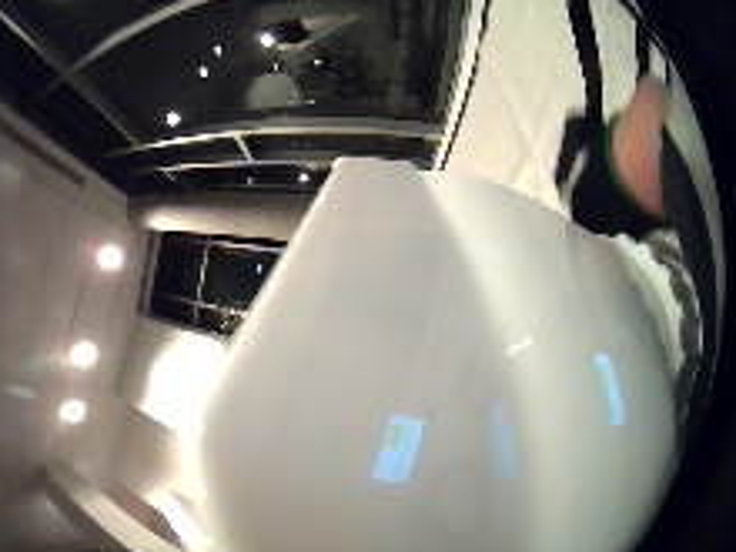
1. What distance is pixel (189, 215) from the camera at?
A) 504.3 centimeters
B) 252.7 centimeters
B) 252.7 centimeters
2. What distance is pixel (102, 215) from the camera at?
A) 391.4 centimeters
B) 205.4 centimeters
B) 205.4 centimeters
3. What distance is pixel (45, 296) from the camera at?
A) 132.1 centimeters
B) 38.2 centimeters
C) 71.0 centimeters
A) 132.1 centimeters
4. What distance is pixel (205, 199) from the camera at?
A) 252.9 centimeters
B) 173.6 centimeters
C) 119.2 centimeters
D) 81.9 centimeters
A) 252.9 centimeters
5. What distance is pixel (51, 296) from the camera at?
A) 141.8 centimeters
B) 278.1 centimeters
A) 141.8 centimeters
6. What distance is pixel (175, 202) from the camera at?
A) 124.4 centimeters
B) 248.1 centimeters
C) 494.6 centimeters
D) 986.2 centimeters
B) 248.1 centimeters
